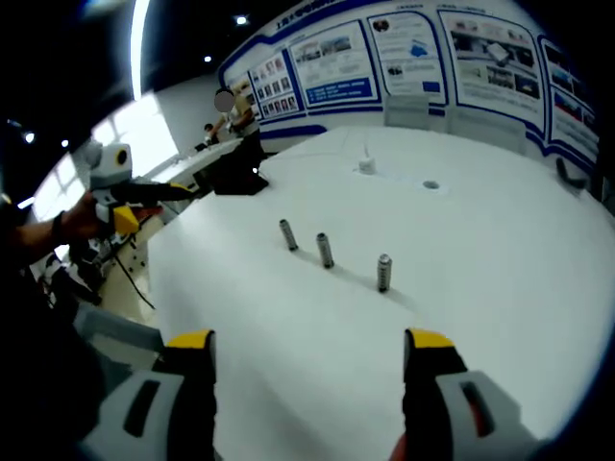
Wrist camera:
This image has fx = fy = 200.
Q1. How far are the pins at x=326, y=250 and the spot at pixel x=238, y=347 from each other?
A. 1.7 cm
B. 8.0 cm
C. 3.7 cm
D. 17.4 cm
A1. D

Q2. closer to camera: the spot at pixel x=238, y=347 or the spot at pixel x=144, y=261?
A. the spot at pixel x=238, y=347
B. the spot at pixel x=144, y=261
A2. A

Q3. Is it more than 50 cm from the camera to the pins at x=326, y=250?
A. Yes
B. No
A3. B

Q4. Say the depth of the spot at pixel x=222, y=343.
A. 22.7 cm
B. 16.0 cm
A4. A

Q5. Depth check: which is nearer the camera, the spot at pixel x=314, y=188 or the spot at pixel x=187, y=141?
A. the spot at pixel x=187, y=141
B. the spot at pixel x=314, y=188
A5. B

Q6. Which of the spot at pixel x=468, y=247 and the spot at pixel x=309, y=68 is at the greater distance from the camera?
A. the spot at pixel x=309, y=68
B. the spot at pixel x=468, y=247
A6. A

